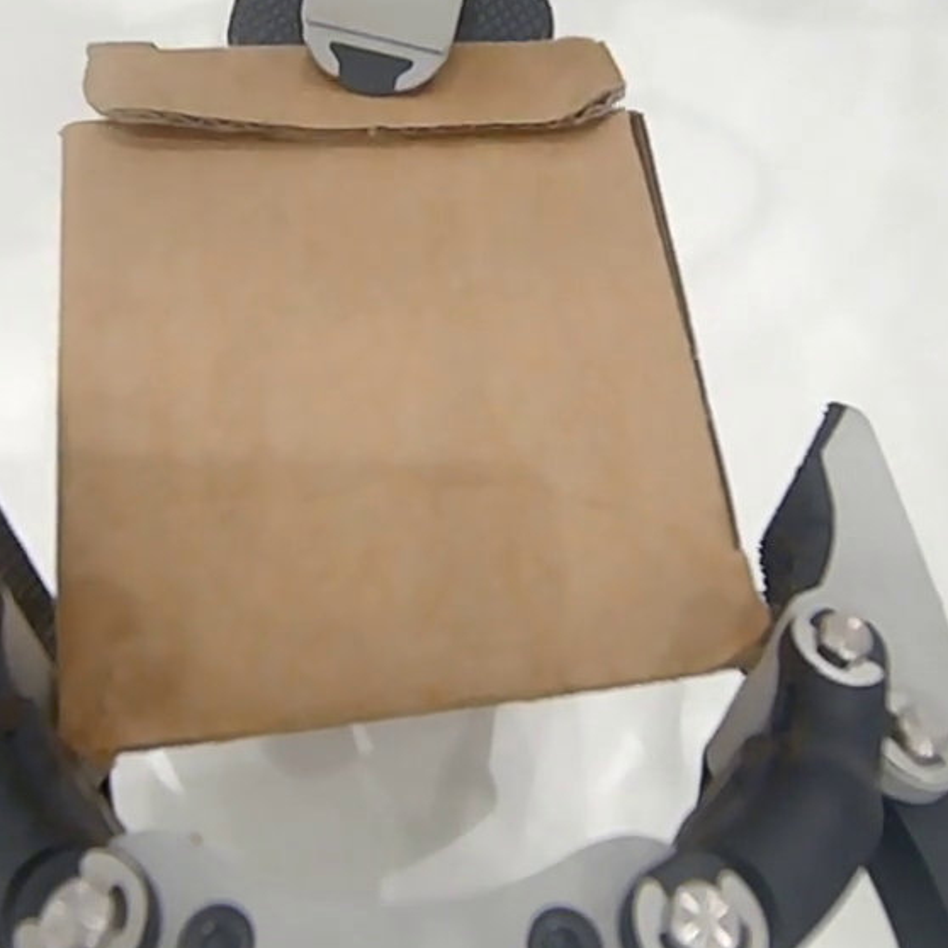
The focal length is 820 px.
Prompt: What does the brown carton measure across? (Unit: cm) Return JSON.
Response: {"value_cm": 8.2}

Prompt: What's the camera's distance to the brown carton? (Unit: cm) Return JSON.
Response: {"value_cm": 9.9}

